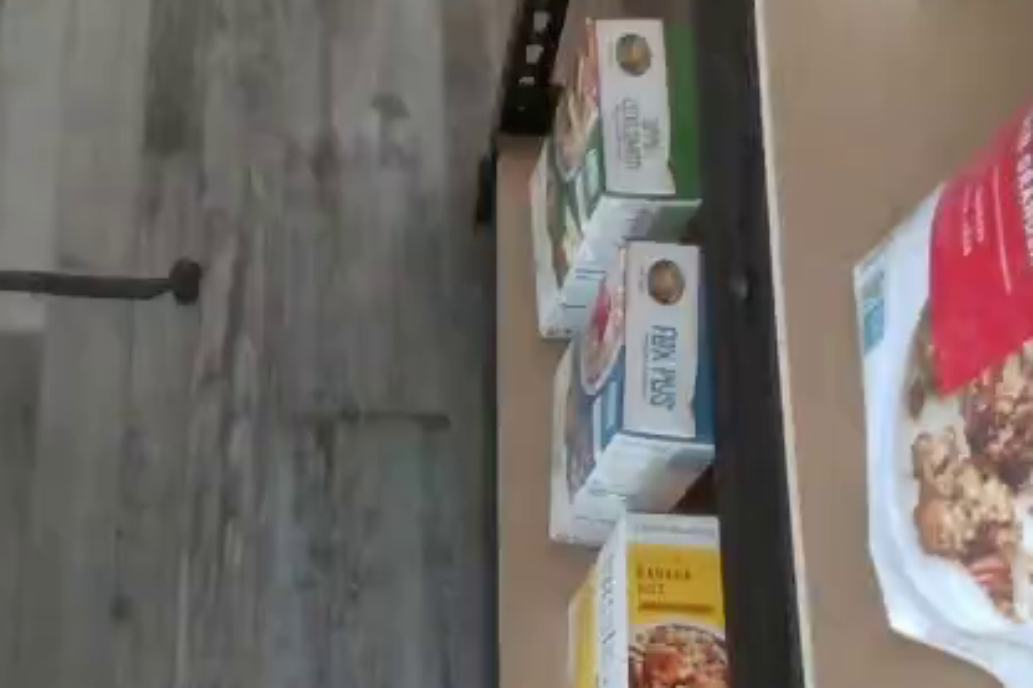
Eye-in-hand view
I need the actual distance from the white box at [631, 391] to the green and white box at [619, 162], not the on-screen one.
146 mm
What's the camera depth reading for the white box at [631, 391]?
857 mm
